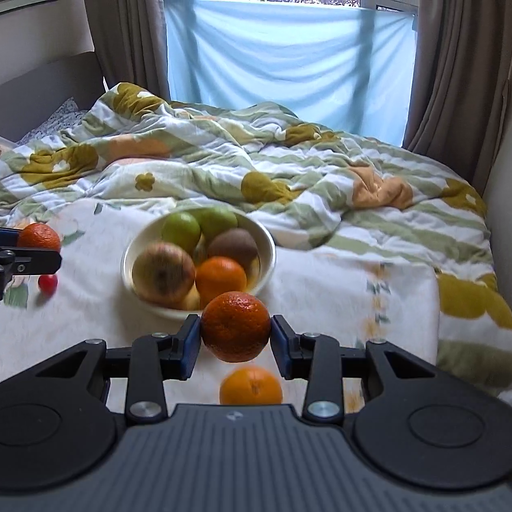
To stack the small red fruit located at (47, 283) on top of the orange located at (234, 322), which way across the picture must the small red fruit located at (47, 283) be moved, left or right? right
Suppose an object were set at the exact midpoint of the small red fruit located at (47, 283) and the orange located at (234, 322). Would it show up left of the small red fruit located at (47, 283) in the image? no
